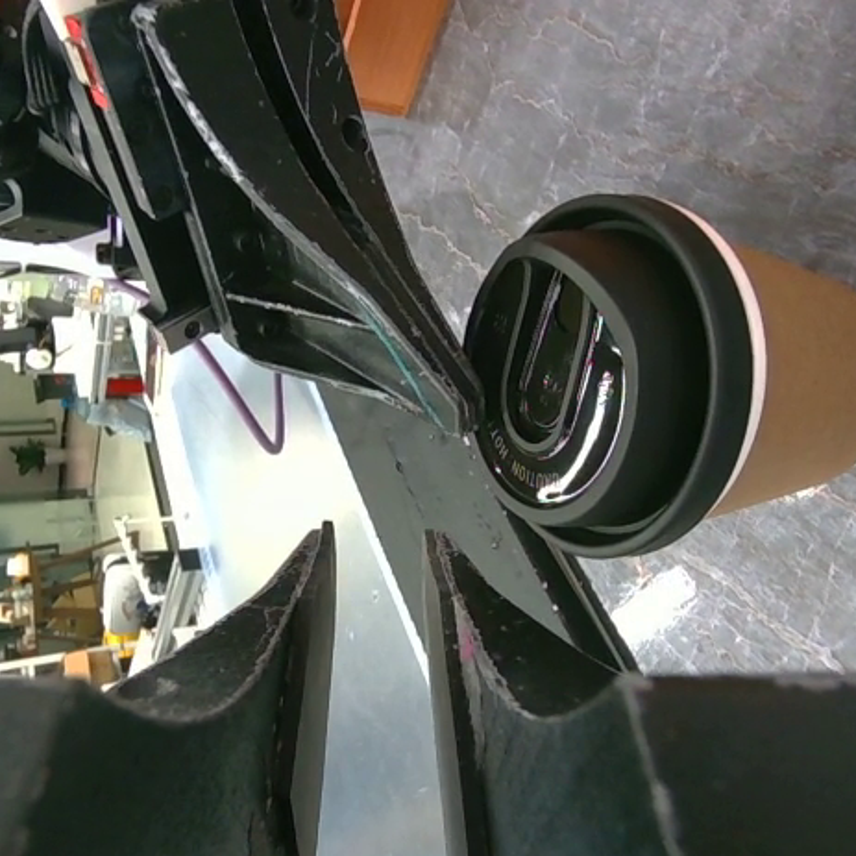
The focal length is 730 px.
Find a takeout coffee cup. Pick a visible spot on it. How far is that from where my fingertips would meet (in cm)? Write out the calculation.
Where the fingertips would meet: at (379, 546), depth ≈ 14.9 cm
Takeout coffee cup: at (681, 378), depth ≈ 14.8 cm
Ahead = object depth - fingertip depth = 14.8 - 14.9 = -0.1 cm
Right of the fingertips ≈ 6.2 cm
Down from the fingertips ≈ -3.5 cm
Total distance = sqrt(ahead^2 + right^2 + down^2) = sqrt((-0.1)^2 + 6.2^2 + (-3.5)^2) = 7.1 cm
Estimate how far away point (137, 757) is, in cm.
4.5
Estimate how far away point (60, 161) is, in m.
0.26
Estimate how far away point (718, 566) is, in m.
0.26
